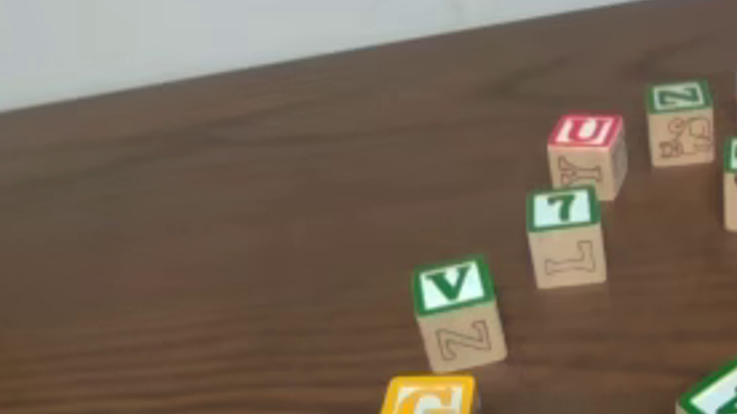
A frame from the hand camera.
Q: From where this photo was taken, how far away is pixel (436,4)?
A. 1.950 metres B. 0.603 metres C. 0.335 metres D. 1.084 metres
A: B
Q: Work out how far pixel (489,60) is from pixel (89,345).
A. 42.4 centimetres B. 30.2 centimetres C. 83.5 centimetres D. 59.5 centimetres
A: B
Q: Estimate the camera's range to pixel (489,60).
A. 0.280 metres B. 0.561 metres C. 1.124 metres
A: B
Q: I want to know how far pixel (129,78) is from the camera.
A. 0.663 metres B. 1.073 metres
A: A
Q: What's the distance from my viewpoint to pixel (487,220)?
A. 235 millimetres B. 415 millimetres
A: B
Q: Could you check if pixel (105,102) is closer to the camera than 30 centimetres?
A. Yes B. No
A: B
